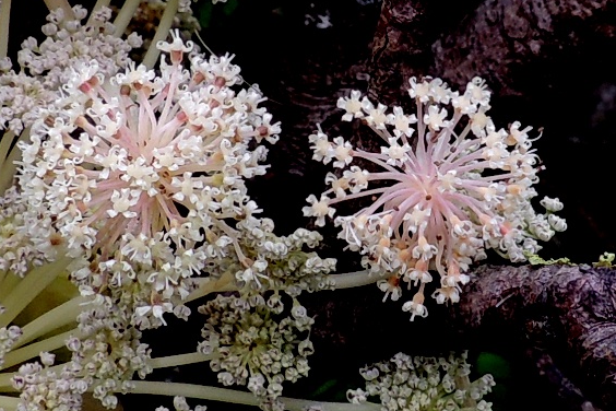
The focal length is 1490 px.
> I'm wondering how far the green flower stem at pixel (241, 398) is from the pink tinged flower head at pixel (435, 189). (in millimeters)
Looks like 37 mm.
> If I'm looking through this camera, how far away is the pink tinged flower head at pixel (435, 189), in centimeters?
Maybe 16.8 cm.
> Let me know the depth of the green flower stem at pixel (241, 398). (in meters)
That's 0.183 m.
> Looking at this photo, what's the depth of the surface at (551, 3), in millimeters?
Maybe 170 mm.
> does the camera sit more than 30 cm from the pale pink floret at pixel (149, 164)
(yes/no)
no
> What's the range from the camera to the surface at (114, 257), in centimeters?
Roughly 17.0 cm from the viewpoint.
